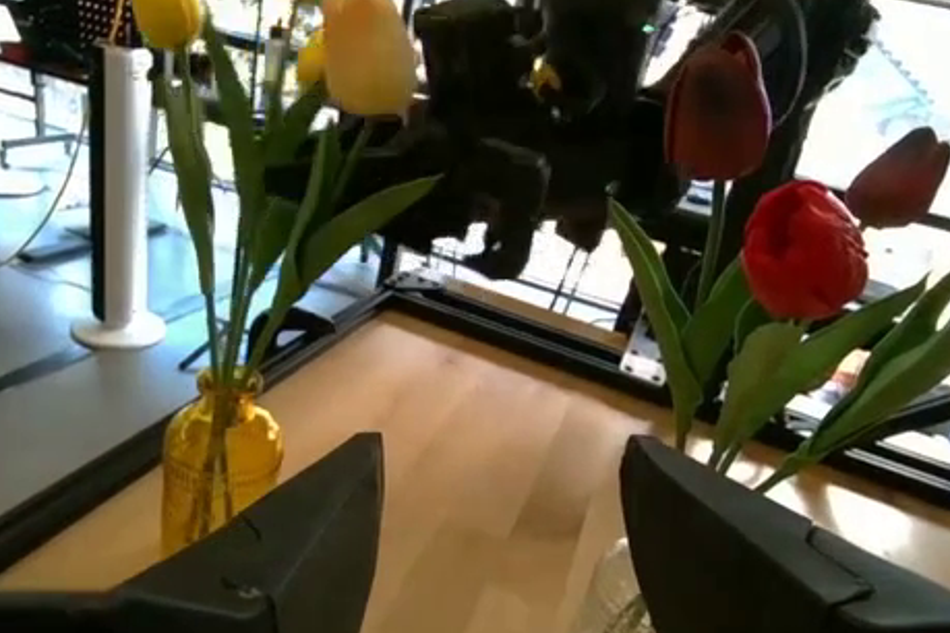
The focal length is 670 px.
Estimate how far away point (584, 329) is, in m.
0.849
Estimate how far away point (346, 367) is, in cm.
66.0
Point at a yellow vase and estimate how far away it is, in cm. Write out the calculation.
Pixel: (193, 516)
Edge pixels: (162, 463), (280, 463)
Span in pixels = 280 − 162 = 118 px
True span ≈ 6.4 cm
Depth = focal length × true span / span in pixels = 670 × 6.4 / 118 = 36.3 cm
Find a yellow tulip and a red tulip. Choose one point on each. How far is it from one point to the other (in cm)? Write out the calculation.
Yellow tulip: at (369, 44), depth ≈ 26.3 cm
Red tulip: at (806, 257), depth ≈ 17.8 cm
Difference across the image ≈ 15.7 cm
Depth difference = 26.3 − 17.8 = 8.5 cm
Straight-line distance = √(difference across the image² + depth difference²) = √(15.7² + 8.5²) = 17.9 cm
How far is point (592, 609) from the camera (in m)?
0.360
